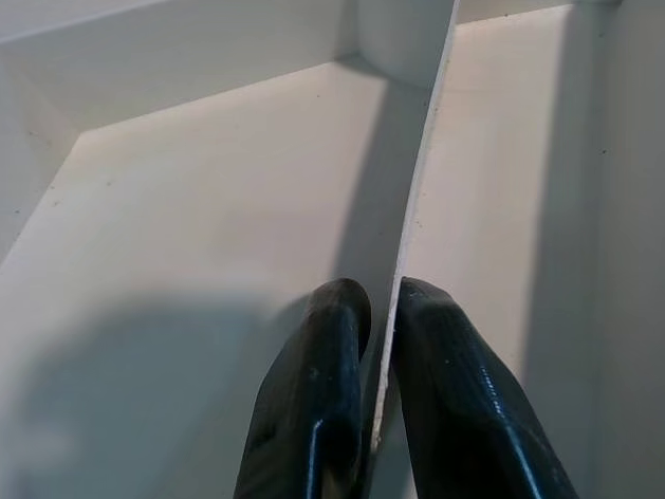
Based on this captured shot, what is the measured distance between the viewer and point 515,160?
0.13m

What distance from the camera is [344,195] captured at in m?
0.14

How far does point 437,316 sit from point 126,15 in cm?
18.4

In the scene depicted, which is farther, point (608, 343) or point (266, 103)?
point (266, 103)

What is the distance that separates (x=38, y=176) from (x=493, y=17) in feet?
0.69

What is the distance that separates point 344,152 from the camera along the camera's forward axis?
0.15m

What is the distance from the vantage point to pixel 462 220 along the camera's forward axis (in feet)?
0.40

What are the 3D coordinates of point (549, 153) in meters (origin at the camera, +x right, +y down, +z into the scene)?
(0.068, -0.030, 0.133)

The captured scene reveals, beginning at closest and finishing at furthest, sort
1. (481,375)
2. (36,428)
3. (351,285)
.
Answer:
(481,375) < (351,285) < (36,428)

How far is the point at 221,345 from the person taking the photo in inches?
4.75

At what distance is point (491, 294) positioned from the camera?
109 mm

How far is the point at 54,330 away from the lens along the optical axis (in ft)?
0.46

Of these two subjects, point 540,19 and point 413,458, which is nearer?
point 413,458

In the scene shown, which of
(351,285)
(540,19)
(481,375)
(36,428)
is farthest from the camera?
(540,19)

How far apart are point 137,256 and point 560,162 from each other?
144mm

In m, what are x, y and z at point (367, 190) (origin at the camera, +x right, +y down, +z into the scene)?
(0.011, -0.019, 0.139)

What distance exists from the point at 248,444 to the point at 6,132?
19.3cm

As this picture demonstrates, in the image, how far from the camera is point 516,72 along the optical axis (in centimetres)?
15.6

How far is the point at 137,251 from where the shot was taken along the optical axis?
0.507 ft

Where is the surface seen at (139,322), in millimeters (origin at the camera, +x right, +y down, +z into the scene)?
(-60, 23, 134)

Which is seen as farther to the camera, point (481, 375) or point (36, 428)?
point (36, 428)

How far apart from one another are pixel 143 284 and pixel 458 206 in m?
0.10

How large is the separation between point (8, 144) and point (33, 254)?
0.168ft
